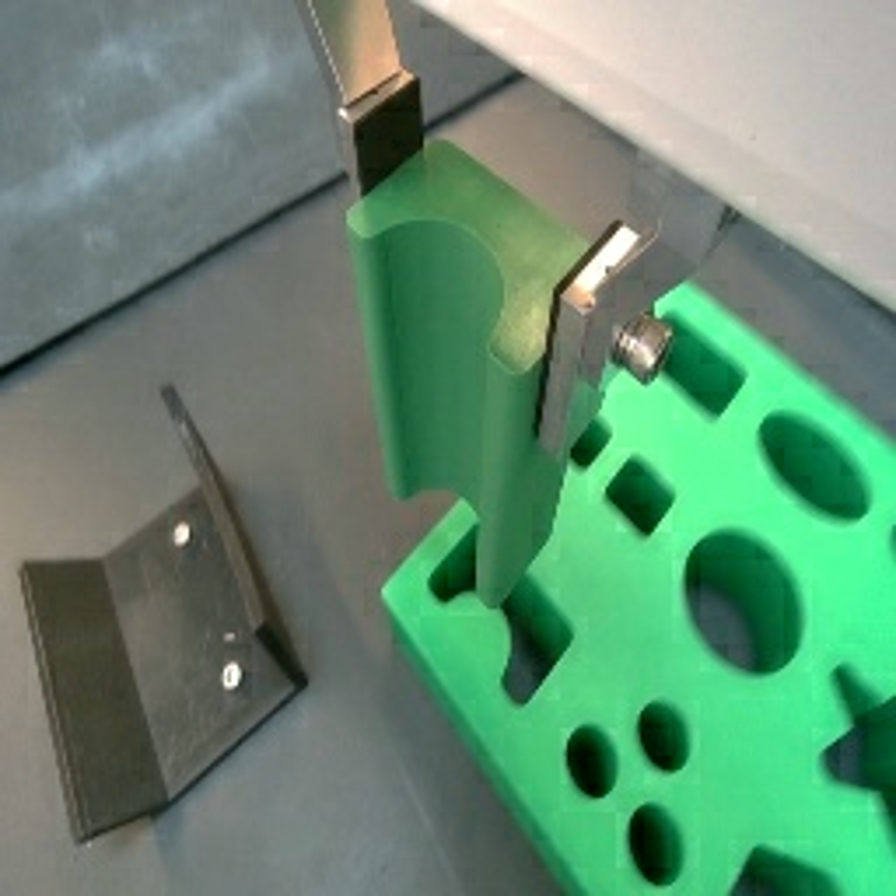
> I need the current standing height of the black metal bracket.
2.6 inches
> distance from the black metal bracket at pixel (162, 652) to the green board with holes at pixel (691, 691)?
10.6 inches
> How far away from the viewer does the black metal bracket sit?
11.8 inches
